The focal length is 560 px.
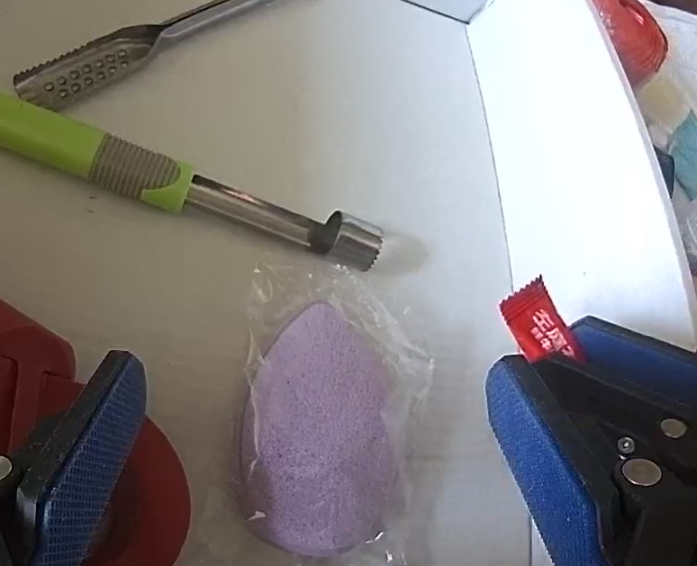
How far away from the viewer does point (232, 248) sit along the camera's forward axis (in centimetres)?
22.3

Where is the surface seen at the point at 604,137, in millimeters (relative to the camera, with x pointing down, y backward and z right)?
(-65, -237, 123)

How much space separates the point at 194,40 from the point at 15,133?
0.364 feet

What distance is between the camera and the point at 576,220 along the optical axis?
24.9cm

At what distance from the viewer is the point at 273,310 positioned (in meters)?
0.221

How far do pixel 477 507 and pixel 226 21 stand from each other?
0.272 metres

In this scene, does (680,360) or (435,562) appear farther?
(435,562)

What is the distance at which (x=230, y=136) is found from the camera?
9.56 inches

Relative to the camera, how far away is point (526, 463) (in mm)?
103

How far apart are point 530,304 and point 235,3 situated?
21.7 cm

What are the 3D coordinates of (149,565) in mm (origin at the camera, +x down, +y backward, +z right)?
(84, -140, -56)

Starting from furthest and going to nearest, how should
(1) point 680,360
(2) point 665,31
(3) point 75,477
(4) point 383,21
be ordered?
1. (2) point 665,31
2. (4) point 383,21
3. (1) point 680,360
4. (3) point 75,477

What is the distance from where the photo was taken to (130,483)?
14.7 centimetres

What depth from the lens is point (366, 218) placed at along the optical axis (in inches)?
10.22

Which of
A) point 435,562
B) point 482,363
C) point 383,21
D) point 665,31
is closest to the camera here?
point 435,562

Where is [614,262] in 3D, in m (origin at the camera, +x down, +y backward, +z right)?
(-0.006, -0.225, 0.117)

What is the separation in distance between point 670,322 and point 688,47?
23.14 inches

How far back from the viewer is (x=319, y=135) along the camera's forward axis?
0.265m

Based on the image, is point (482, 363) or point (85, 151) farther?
point (482, 363)

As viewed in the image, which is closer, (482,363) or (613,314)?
(613,314)

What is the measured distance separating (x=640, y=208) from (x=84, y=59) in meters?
0.255

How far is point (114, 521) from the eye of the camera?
14.2 centimetres

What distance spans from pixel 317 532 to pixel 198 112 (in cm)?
18.5
